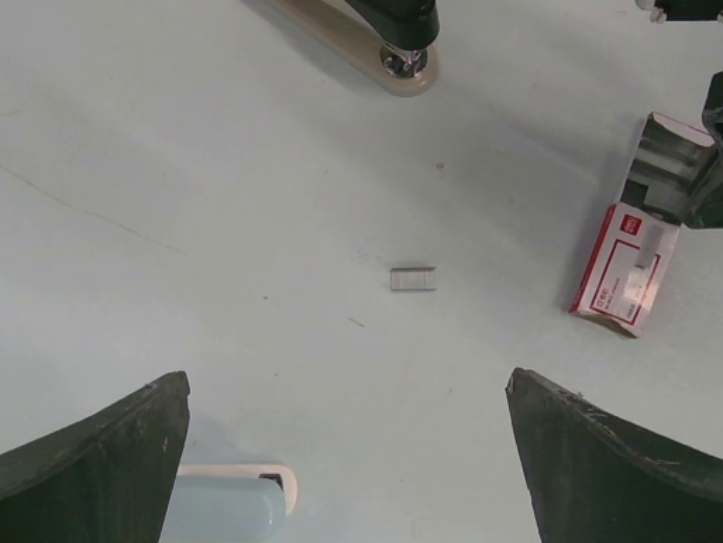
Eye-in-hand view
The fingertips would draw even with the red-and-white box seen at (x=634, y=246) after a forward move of 0.142 m.
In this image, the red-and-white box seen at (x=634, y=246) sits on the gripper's right.
